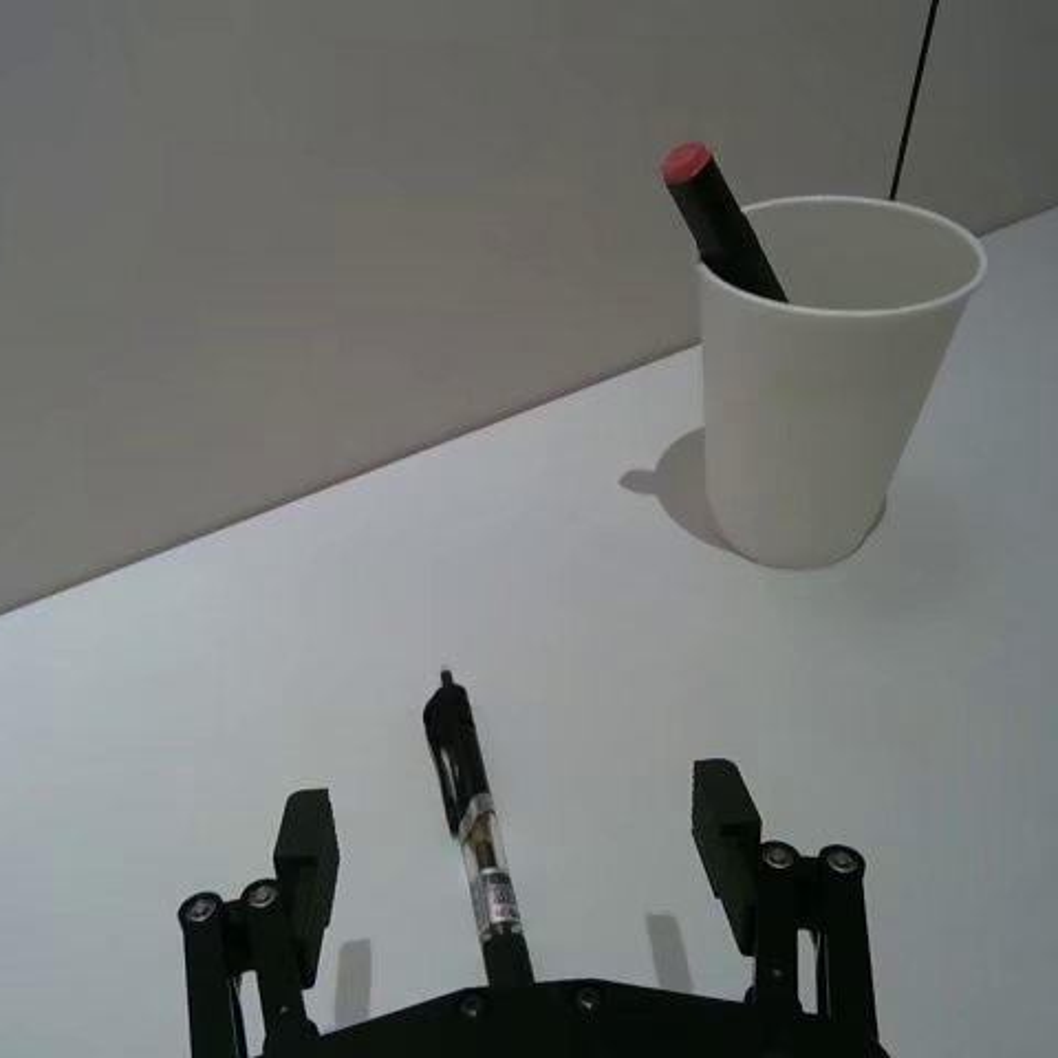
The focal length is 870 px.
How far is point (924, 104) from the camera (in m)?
0.434
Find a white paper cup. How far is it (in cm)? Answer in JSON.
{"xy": [816, 380], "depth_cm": 26.2}
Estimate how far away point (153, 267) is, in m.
0.301
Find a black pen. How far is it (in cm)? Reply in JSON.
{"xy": [448, 721], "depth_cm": 27.5}
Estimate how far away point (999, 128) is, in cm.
47.0
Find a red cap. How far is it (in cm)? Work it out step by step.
Location: (688, 159)
Edges: (665, 182), (704, 143)
Span in pixels = sqrt((704 - 665)^2 + (182 - 143)^2) = 55 px
True span: about 1.5 cm
Depth = focal length * true span / span in pixels = 870 * 1.5 / 55 = 23.7 cm
